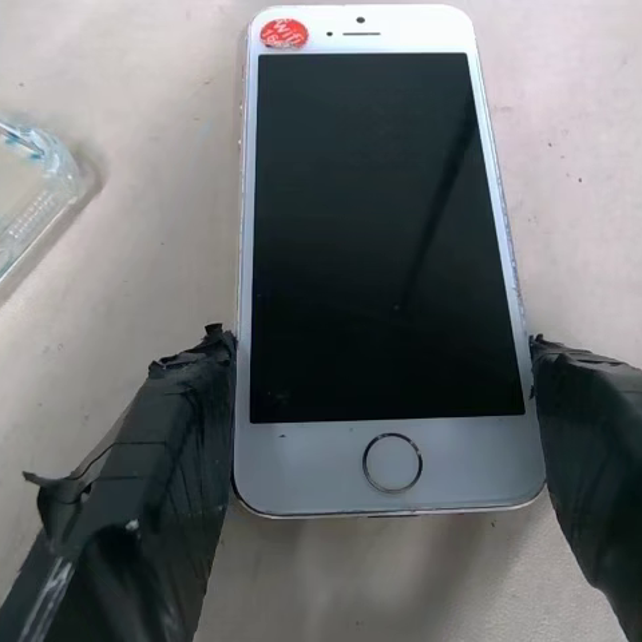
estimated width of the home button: 1.0 centimetres
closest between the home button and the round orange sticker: the home button
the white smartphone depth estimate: 9.7 centimetres
